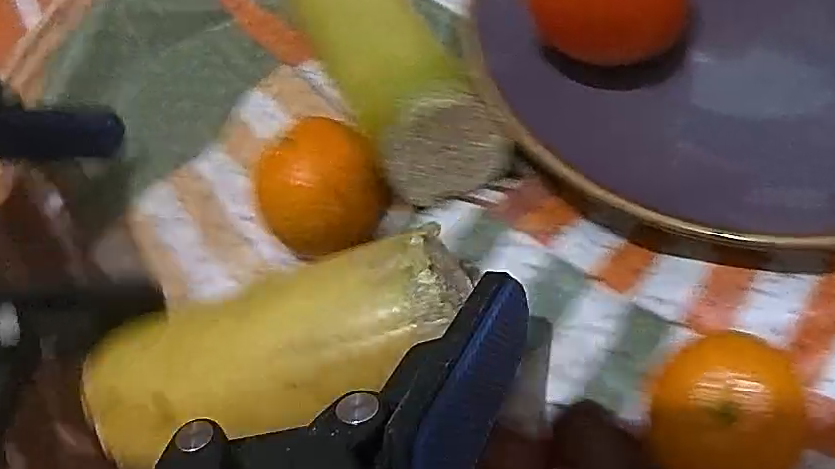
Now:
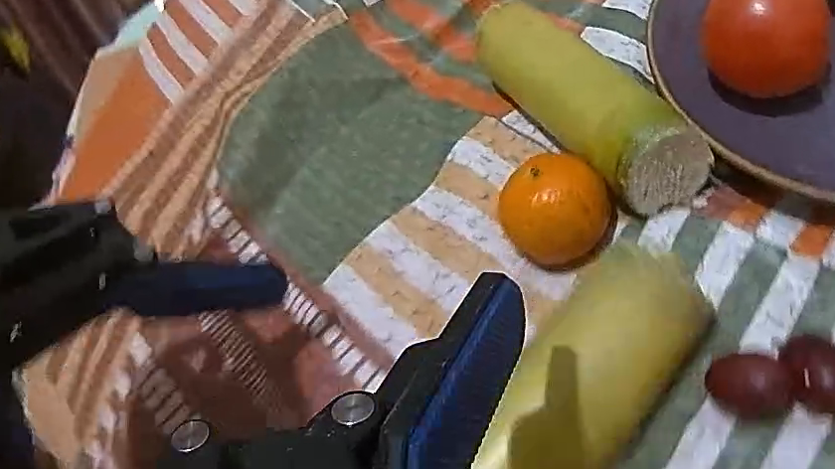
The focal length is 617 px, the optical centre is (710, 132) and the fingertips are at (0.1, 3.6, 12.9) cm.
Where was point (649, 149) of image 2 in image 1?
[412, 121]
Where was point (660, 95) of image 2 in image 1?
[457, 51]
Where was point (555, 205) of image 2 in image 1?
[304, 180]
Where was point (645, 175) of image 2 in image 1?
[409, 154]
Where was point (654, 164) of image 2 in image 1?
[421, 141]
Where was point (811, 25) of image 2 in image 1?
out of view
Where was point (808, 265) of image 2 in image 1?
[613, 300]
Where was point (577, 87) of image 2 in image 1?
[353, 31]
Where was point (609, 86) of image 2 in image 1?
[391, 34]
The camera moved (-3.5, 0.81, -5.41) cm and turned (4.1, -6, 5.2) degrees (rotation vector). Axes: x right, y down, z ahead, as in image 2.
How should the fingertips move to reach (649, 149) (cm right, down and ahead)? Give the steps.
Same point in image 1: (412, 121)
Lens distortion: too large to triangulate
Estimated depth ~ 18.9 cm
Right of the camera = (x - centre x) * depth / focal length = (649 - 710) * 18.9 / 617 = -1.9 cm
Down from the camera = (y - centre y) * depth / focal length = (149 - 132) * 18.9 / 617 = 0.5 cm
Offset = (right, down, depth) - fingertips = (-1.9, 0.5, 18.9) - (0.1, 3.6, 12.9) = (-2.0, -3.1, 6.0) cm
Is that point where the fingertips would close? no
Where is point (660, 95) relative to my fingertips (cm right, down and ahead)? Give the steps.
Same point in image 1: (457, 51)
Lens distortion: too large to triangulate
Estimated depth ~ 22.7 cm
Right of the camera = (x - centre x) * depth / focal length = (660 - 710) * 22.7 / 617 = -1.8 cm
Down from the camera = (y - centre y) * depth / focal length = (95 - 132) * 22.7 / 617 = -1.4 cm
Offset = (right, down, depth) - fingertips = (-1.8, -1.4, 22.7) - (0.1, 3.6, 12.9) = (-1.9, -5.0, 9.8) cm
Is that point where the fingertips would close? no
